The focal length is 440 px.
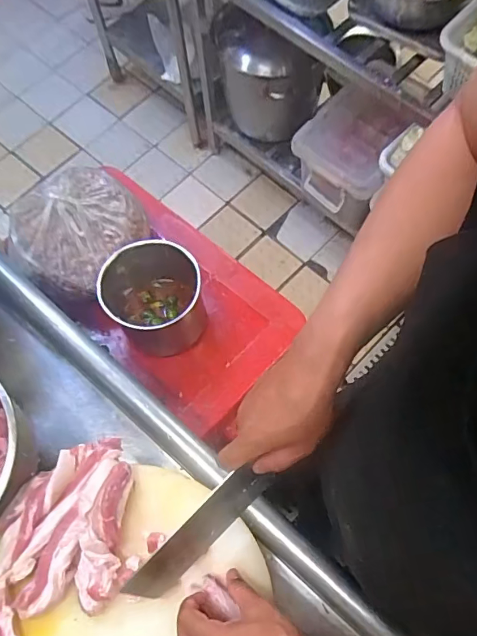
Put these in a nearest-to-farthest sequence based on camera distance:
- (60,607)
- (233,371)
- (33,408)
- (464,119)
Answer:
1. (464,119)
2. (60,607)
3. (33,408)
4. (233,371)

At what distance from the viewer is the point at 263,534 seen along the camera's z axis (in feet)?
1.758

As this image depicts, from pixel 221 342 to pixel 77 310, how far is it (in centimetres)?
31.5

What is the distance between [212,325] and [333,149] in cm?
79.6

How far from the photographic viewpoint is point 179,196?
193.3cm

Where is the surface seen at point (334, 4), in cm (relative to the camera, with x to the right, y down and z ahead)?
(26.2, -74.3, 145.7)

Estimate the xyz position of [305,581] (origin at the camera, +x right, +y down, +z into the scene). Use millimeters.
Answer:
(89, 350, 510)

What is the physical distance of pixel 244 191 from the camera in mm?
1878

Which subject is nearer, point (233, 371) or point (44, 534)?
point (44, 534)

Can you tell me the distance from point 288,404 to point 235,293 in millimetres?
673

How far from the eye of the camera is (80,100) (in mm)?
2165

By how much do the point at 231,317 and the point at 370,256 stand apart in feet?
2.055

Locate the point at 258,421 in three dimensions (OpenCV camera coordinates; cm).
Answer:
(1.9, 9.9, 39.7)

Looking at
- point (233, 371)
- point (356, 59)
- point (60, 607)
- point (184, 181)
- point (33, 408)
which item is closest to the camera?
point (60, 607)

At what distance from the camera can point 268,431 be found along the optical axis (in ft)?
1.280

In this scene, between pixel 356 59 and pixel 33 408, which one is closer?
pixel 33 408

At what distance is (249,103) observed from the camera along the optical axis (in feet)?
5.703

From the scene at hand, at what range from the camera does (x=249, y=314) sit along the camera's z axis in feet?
3.331

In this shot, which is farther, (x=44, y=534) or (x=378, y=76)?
(x=378, y=76)

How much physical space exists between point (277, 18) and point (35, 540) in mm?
1436

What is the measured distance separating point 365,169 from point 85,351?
43.48 inches

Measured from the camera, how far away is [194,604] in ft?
1.282

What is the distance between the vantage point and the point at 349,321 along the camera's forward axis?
38.2 centimetres
